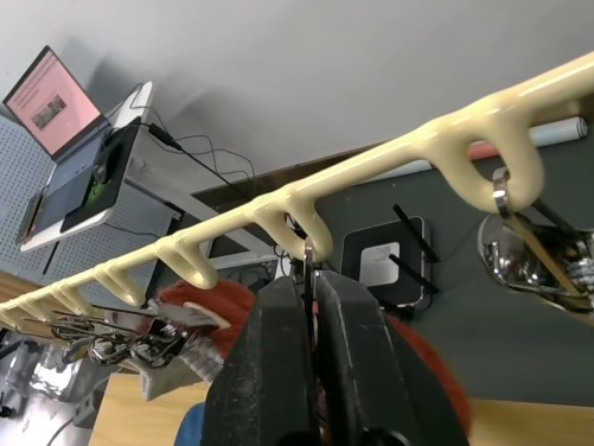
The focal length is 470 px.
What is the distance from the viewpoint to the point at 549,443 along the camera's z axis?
10.31 inches

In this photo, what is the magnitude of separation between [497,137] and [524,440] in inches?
10.20

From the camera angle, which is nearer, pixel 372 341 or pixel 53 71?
pixel 372 341

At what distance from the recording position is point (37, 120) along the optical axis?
4.161 ft

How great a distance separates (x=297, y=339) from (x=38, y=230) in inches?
52.80

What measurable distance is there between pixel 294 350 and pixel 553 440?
0.859 ft

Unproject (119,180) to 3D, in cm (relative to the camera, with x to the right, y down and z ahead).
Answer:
(-37.8, -9.0, 96.0)

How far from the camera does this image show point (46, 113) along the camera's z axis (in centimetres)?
123.7

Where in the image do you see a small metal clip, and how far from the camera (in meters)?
(307, 260), 0.098 meters

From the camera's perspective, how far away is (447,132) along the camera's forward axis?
79 mm

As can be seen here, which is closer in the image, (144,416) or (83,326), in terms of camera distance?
(83,326)

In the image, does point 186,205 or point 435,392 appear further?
point 186,205

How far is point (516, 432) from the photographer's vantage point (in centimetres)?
27.4

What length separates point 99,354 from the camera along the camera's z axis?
0.451 feet

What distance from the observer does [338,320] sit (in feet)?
0.249

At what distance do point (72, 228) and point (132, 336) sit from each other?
3.310ft

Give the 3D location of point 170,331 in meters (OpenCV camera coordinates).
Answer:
(-0.039, 0.034, 0.140)

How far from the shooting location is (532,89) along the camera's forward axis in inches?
2.81
